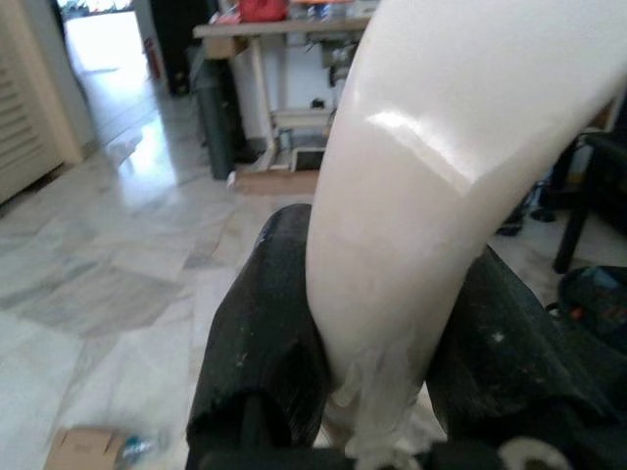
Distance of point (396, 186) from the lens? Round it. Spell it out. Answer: Seven centimetres
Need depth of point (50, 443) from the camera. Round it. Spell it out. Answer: Eighty-eight centimetres
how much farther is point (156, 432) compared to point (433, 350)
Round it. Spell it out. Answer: Eighty-two centimetres
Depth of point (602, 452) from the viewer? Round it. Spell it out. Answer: Nine centimetres
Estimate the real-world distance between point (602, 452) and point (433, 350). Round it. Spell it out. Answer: Six centimetres
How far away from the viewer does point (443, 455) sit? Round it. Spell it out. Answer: Seven centimetres
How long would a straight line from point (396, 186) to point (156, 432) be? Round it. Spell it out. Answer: One hundred one centimetres
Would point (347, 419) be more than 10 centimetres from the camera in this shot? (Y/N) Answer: N
